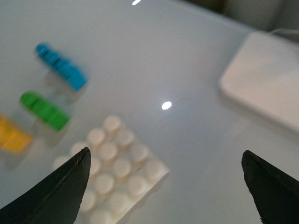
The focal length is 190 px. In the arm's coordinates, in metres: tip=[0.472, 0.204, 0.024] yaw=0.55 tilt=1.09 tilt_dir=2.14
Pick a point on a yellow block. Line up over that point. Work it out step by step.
Yellow block: pixel (14, 138)
Where the gripper would land: (157, 204)
Offset right in the image ≈ -0.226 m
Offset up in the image ≈ 0.087 m
Image right, in the arm's axes = (cos(yaw), sin(yaw)) = (cos(0.55), sin(0.55)) = (0.853, 0.523)
Image up, in the arm's axes = (-sin(yaw), cos(yaw)) = (-0.523, 0.853)
Move = offset right * image right + offset up * image up = -0.226 * (0.853, 0.523) + 0.087 * (-0.523, 0.853) = (-0.238, -0.044) m
Target = tip + move = (0.472, 0.204) + (-0.238, -0.044) = (0.234, 0.160) m
Length of the move = sqrt((-0.238)^2 + (-0.044)^2) = 0.242 m
Lined up before the move (within 0.02 m)? 0.242 >= 0.02, so no
